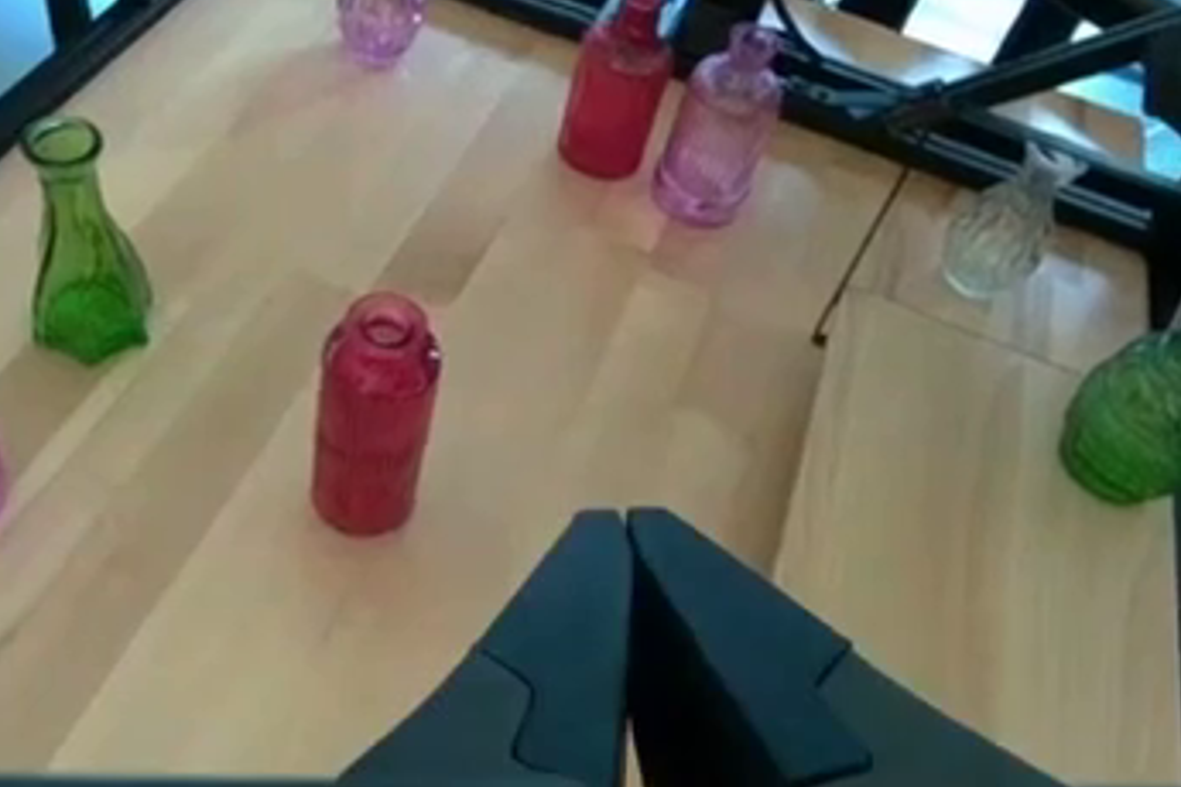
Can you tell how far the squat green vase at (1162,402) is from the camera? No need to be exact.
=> about 21 inches
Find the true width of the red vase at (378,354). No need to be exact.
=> about 2 inches
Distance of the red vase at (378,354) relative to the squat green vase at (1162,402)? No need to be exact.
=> about 15 inches
